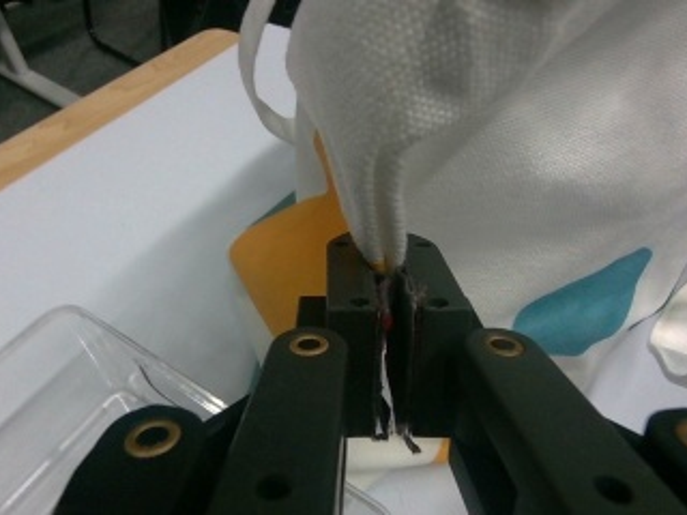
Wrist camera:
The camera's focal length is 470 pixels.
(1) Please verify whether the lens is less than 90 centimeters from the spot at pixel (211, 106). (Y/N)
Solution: Y
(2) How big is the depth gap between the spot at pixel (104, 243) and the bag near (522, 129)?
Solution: 16.1 centimeters
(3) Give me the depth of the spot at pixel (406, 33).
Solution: 8.0 centimeters
